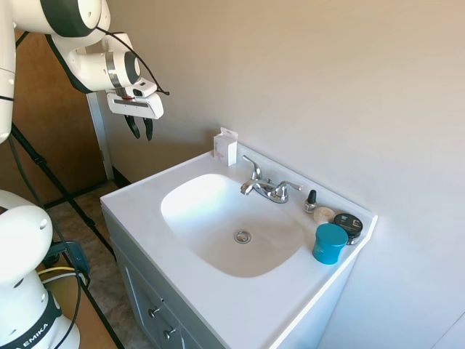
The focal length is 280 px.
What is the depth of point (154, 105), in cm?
88.6
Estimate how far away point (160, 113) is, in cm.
91.5
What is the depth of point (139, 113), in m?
0.930
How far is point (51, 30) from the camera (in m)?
0.396
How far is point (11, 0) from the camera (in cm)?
35.3
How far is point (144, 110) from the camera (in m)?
0.913
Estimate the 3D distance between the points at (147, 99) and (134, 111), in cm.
9.2
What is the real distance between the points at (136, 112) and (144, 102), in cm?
6.3
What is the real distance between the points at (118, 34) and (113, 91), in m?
0.201
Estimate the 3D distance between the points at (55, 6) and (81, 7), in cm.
3.1
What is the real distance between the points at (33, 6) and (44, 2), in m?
0.017
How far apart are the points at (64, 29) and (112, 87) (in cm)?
40.3
